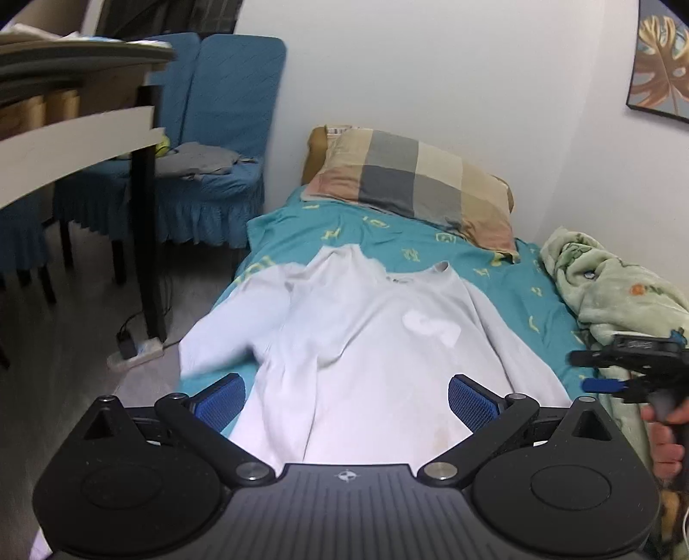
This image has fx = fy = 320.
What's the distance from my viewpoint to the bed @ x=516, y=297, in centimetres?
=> Depth: 72.3 centimetres.
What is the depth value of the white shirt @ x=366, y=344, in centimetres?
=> Roughly 40.4 centimetres.
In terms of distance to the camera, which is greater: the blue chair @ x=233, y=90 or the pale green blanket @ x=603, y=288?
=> I'd go with the blue chair.
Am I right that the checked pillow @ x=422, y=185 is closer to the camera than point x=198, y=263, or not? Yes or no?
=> yes
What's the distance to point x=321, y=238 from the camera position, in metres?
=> I'd estimate 0.680 metres.
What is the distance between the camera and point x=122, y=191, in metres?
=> The camera is 0.768 metres from point x=122, y=191.
